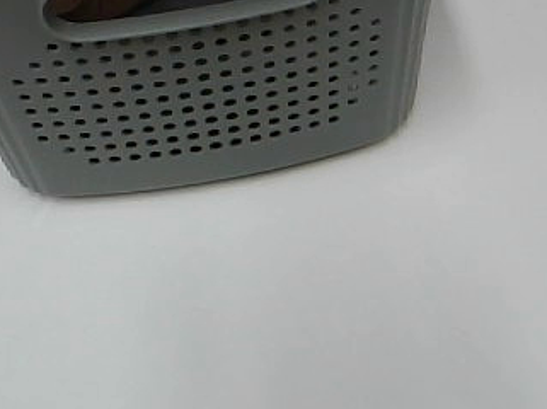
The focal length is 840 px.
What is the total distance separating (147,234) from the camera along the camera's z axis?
437mm

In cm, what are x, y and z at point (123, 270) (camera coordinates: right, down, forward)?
(-7.5, 3.3, 42.5)

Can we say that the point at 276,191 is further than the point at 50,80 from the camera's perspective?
Yes

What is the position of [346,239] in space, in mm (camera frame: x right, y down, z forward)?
(37, 17, 428)

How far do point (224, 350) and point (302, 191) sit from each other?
0.319ft

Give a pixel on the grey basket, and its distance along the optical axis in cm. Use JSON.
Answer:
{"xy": [210, 115], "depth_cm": 40.1}

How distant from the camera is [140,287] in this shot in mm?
418

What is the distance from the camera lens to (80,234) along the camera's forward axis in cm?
43.9

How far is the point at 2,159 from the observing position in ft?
1.419

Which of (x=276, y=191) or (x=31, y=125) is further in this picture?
(x=276, y=191)

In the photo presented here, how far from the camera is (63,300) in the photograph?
0.417 metres

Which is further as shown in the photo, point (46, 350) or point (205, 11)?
point (46, 350)

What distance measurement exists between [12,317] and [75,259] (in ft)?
0.134

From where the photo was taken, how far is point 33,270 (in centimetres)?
42.8

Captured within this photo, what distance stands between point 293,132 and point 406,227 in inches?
2.94

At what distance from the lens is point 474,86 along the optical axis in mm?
484

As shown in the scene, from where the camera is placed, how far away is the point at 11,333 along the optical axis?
40.8 cm

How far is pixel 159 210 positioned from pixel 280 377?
0.113 metres
